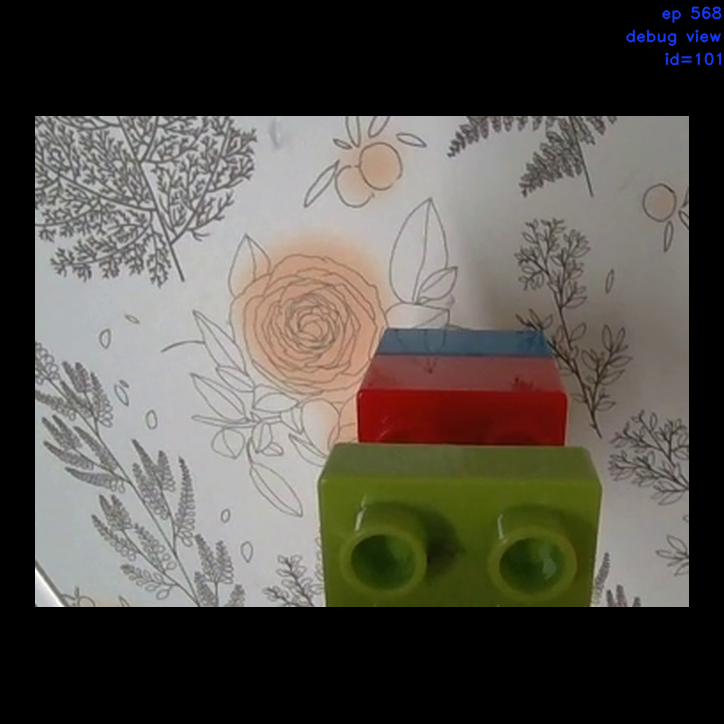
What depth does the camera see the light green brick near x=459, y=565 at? 7.9 centimeters
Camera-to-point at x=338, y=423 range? 19.0 centimeters
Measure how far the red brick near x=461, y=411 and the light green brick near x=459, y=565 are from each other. 2.8 centimeters
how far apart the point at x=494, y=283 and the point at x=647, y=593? 10.4 centimeters
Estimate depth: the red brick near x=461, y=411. 10.1 centimeters
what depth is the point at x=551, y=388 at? 9.9 centimeters
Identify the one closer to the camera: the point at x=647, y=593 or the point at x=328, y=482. the point at x=328, y=482
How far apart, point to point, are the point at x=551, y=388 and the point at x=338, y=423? 9.8 centimeters
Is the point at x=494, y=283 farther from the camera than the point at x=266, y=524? nope
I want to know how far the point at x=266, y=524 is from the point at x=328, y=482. 13.2 centimeters
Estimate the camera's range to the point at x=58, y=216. 18.3 centimeters
